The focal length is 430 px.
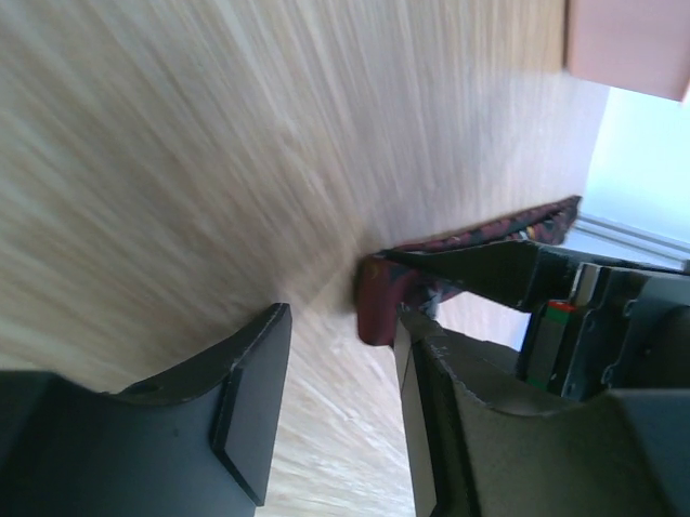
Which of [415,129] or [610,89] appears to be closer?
[415,129]

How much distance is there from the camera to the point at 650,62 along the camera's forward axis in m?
0.272

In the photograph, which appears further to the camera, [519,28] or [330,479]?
[330,479]

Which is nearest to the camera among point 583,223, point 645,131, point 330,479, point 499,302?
point 499,302

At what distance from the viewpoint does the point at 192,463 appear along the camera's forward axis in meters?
0.062

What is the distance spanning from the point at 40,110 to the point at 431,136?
0.510 feet

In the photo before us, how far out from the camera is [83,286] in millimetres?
91

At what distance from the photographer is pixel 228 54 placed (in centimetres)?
9.8

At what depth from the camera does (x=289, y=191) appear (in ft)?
0.434

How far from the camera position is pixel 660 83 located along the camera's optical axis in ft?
0.925

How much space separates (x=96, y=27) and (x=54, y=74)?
0.037ft

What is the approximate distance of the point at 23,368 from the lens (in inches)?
3.46

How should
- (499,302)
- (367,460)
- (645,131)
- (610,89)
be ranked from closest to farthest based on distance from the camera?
(499,302) < (367,460) < (610,89) < (645,131)

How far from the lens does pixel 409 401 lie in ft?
0.396

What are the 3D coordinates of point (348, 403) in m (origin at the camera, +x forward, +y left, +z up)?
(0.235, -0.002, -0.081)

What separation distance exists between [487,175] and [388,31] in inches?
6.35

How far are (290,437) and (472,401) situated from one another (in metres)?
0.151

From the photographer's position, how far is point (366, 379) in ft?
0.799

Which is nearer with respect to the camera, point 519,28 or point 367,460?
point 519,28

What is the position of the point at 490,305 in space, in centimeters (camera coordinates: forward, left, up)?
(43.2, -14.8, -4.8)

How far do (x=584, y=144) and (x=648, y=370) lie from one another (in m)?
0.498

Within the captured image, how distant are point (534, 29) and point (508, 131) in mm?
60

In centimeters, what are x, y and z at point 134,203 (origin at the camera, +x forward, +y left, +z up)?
(9.3, 4.6, 1.2)
